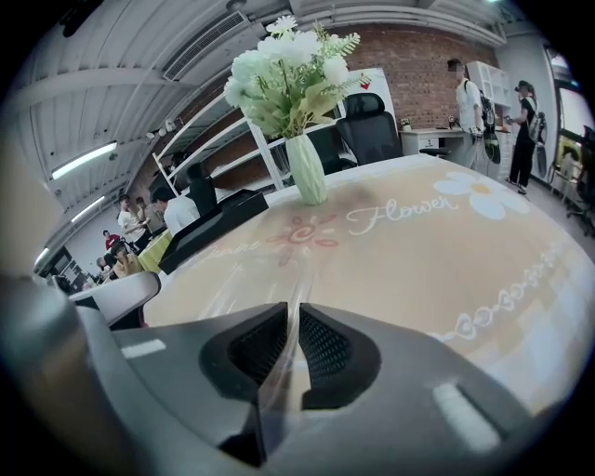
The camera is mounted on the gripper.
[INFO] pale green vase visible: 1
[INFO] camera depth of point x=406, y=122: 1374 millimetres
